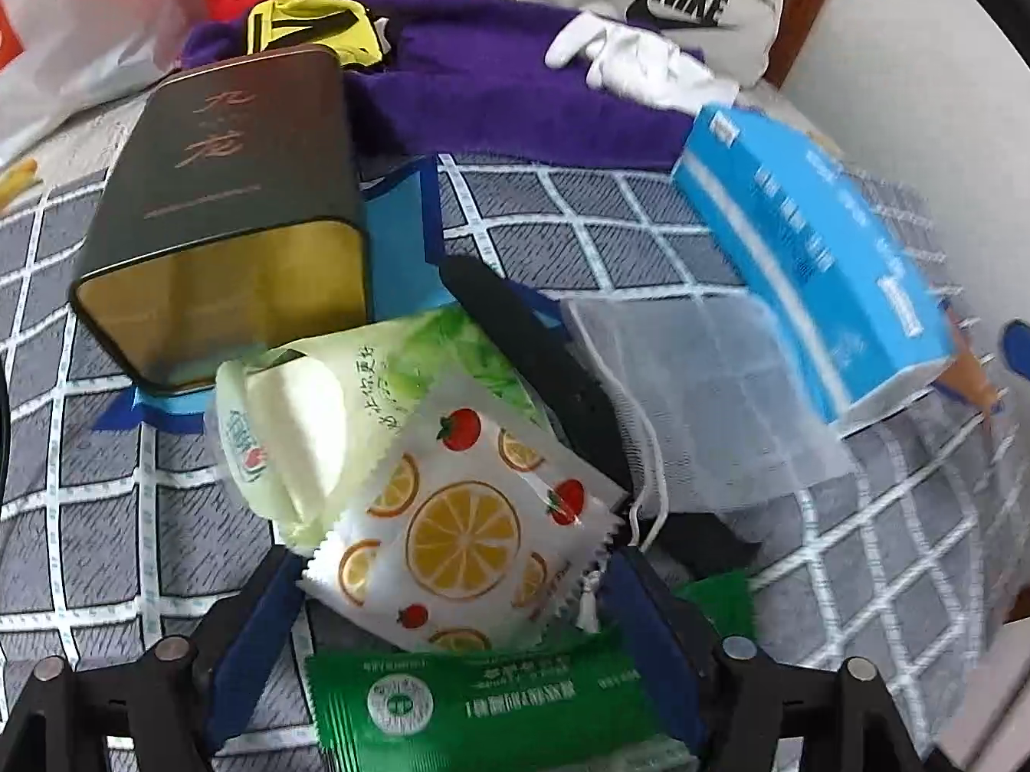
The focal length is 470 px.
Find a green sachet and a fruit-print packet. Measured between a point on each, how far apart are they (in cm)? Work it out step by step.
Green sachet: at (401, 721), depth ~ 10.2 cm
Fruit-print packet: at (477, 527), depth ~ 10.9 cm
Offset in the image plane ~ 5.4 cm
Depth offset = 10.9 - 10.2 = 0.7 cm
Total distance = sqrt(offset in the image plane**2 + depth offset**2) = sqrt(5.4**2 + 0.7**2) = 5.4 cm
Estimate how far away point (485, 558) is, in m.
0.110
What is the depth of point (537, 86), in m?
0.170
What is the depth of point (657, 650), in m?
0.079
